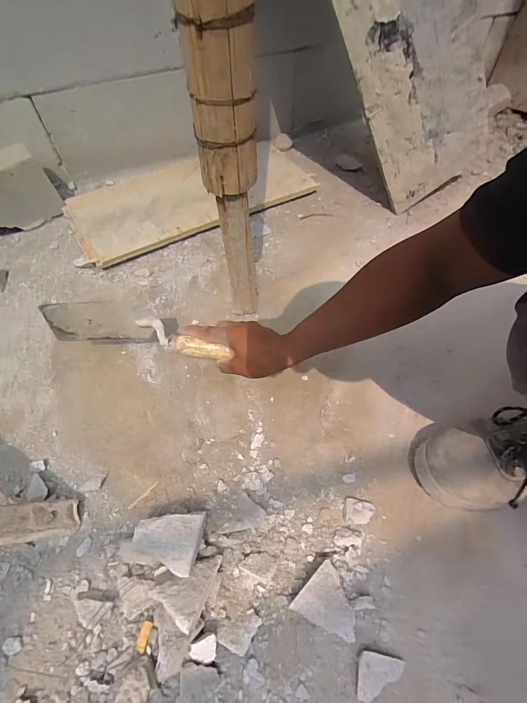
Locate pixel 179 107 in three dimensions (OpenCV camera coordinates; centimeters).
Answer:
(-20.5, -59.4, 85.8)

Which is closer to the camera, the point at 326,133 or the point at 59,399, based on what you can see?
the point at 59,399

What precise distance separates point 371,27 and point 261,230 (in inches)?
15.19

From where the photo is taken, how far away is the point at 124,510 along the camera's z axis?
0.46 m

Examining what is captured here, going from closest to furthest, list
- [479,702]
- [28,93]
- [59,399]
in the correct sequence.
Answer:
[479,702] < [59,399] < [28,93]

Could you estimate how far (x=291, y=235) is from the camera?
2.578 ft

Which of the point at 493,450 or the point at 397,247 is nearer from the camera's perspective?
the point at 397,247

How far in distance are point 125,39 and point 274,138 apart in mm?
417

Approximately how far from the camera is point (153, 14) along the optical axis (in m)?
0.70

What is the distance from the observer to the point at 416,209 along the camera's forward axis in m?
0.83

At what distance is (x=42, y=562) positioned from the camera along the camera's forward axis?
1.401ft

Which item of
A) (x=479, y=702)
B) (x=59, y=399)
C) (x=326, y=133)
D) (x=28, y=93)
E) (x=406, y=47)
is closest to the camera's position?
(x=479, y=702)

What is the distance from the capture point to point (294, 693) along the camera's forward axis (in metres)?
0.36

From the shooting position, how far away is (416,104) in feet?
2.26

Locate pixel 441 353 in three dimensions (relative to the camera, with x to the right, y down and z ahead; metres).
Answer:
(0.303, 0.003, 0.599)

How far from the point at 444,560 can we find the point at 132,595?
0.36 metres

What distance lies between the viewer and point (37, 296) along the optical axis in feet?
2.31

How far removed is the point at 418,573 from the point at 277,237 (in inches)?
25.61

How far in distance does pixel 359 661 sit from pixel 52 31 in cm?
123.2

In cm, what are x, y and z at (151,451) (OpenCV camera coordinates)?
(-16.1, 14.3, 50.5)

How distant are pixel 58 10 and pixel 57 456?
2.885 ft

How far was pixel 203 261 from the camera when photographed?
742 mm

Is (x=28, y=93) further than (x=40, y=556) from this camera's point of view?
Yes
